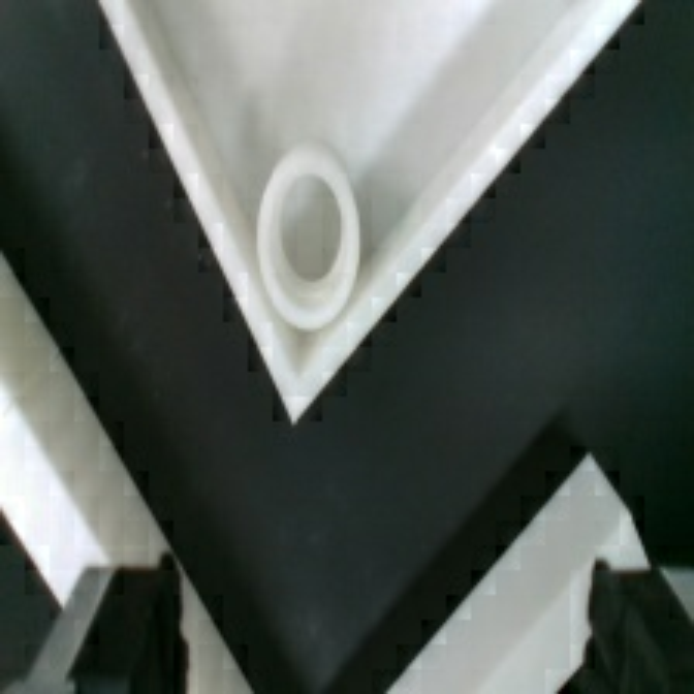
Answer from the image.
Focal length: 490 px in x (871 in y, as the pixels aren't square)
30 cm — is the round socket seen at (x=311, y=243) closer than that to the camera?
yes

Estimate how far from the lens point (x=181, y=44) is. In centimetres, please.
16.5 cm

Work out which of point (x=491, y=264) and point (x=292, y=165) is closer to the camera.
point (x=292, y=165)

